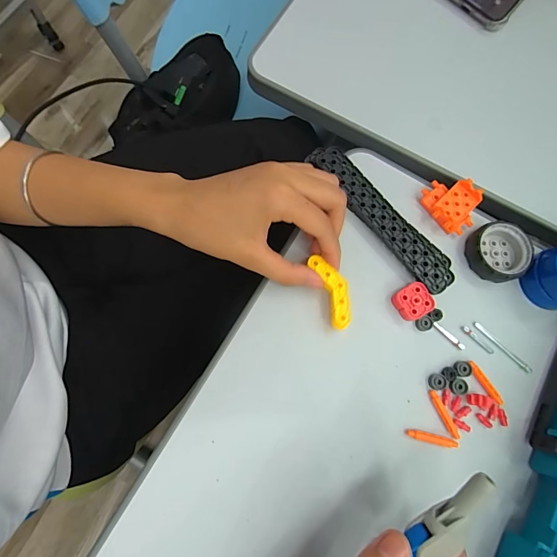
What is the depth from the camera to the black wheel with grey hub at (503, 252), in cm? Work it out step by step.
Edge pixels: (464, 252), (534, 252)
True span across the view ≈ 5.8 cm
Span in pixels = 534 − 464 = 70 px
Focal length ≈ 370 px
Distance = focal length × true span ÷ span in pixels = 370 × 5.8 ÷ 70 = 30.7 cm
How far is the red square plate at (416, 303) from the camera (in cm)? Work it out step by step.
Edge pixels: (398, 313), (428, 291)
True span across the view ≈ 3.0 cm
Span in pixels = √((428 − 398)² + (313 − 291)²) = 37 px
Distance = focal length × true span ÷ span in pixels = 370 × 3.0 ÷ 37 = 30.0 cm
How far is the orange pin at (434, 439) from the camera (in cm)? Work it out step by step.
Edge pixels: (404, 432), (458, 445)
True span across the view ≈ 4.1 cm
Span in pixels = √((458 − 404)² + (445 − 432)²) = 56 px
Distance = focal length × true span ÷ span in pixels = 370 × 4.1 ÷ 56 = 27.1 cm
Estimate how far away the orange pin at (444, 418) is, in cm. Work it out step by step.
Edge pixels: (430, 389), (458, 440)
True span across the view ≈ 4.4 cm
Span in pixels = √((458 − 430)² + (440 − 389)²) = 58 px
Distance = focal length × true span ÷ span in pixels = 370 × 4.4 ÷ 58 = 28.1 cm
